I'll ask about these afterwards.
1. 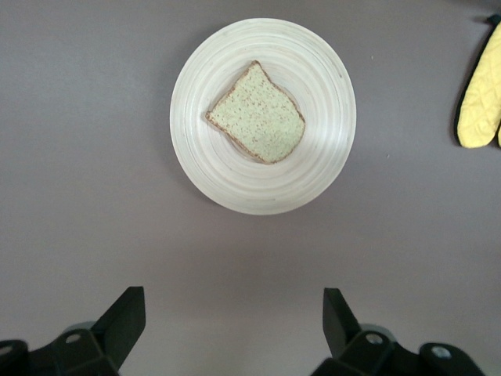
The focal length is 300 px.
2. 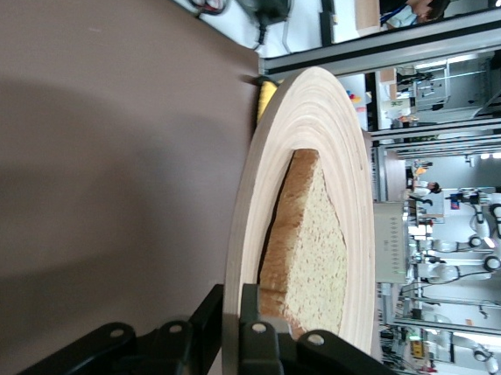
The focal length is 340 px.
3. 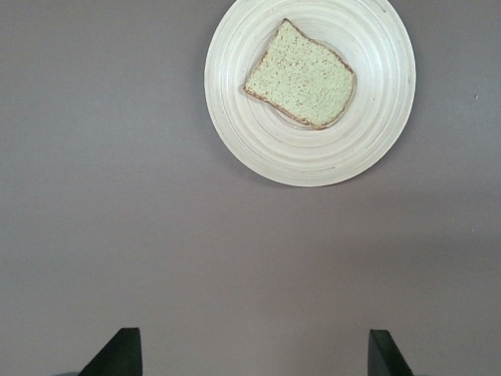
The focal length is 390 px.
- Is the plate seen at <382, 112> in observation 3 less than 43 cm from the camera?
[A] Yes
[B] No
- [B] No
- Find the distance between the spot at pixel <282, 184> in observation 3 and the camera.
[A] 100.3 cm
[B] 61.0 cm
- [B] 61.0 cm
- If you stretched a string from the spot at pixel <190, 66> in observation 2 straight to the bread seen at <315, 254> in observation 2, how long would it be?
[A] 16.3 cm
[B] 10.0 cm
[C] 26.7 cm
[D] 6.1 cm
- [C] 26.7 cm
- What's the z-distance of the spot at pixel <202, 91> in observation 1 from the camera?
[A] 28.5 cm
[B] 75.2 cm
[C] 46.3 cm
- [C] 46.3 cm
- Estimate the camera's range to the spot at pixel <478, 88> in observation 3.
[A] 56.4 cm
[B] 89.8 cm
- [A] 56.4 cm
